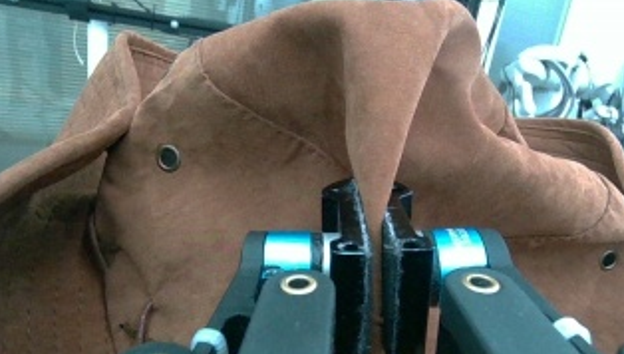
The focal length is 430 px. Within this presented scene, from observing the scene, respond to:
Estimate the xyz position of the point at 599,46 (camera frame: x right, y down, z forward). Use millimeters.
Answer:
(2139, -968, 3212)

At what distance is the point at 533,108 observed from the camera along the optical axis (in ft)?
8.687

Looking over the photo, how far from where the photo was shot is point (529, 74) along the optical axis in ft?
8.816

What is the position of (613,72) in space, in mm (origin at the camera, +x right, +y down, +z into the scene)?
(2200, -761, 3140)

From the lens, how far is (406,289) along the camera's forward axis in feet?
0.272

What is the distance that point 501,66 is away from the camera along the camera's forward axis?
292.2 cm

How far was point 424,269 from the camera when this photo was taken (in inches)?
3.22

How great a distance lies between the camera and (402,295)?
0.083m

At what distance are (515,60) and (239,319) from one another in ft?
10.053

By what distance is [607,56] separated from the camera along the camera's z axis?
317.4 centimetres

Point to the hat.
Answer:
(197, 160)

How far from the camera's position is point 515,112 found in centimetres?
265.7
